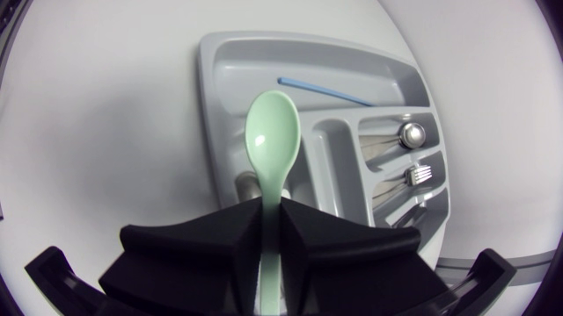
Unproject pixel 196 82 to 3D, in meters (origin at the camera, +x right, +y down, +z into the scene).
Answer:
(-0.070, -0.060, 0.167)

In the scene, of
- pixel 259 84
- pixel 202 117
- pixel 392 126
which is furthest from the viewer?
pixel 392 126

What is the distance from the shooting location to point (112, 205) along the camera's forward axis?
117 millimetres

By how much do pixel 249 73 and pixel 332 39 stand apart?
0.098 meters

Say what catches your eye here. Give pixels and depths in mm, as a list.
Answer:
- mint-green spoon (274, 140): 91 mm
- thin blue stick (321, 89): 220 mm

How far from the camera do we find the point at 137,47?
0.146 m

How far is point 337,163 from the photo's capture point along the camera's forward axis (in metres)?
0.187

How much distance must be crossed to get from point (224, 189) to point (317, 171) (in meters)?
0.071

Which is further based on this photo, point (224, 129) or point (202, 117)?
point (202, 117)

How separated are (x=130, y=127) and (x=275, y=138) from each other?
0.128 meters

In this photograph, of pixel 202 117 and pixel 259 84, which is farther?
pixel 259 84

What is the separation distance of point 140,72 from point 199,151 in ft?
0.314

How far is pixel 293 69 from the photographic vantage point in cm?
21.1

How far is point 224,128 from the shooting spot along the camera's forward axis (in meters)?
0.136

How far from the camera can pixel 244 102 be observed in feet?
0.594

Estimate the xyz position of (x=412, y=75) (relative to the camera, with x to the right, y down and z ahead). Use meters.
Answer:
(0.248, -0.131, 0.277)

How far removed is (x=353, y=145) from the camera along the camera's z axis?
0.554 ft

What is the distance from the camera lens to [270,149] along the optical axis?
9.1cm
